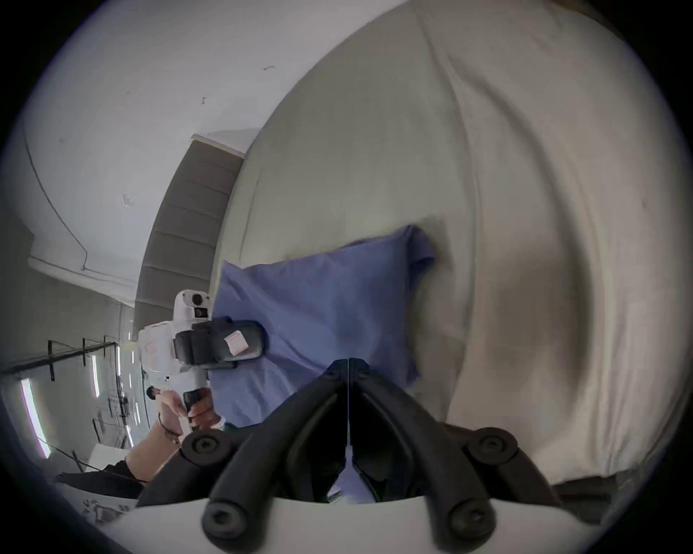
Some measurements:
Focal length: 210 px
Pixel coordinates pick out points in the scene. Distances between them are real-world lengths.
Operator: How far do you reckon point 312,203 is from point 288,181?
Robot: roughly 12.1 cm
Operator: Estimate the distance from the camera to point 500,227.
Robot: roughly 9.6 cm
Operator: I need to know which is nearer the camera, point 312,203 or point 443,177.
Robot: point 443,177
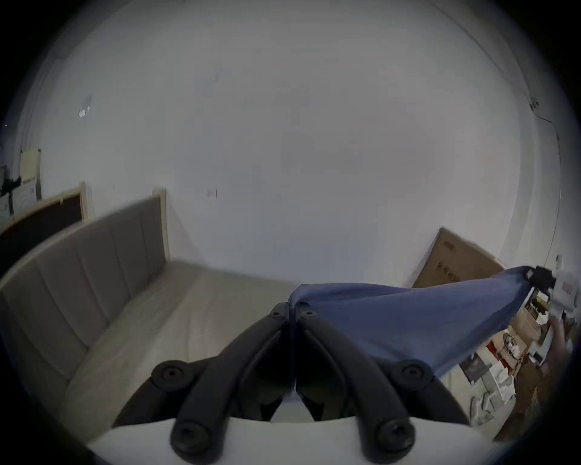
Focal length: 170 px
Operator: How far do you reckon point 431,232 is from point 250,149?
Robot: roughly 104.5 cm
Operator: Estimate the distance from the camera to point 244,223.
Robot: roughly 74.2 cm
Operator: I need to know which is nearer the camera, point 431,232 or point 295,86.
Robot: point 295,86
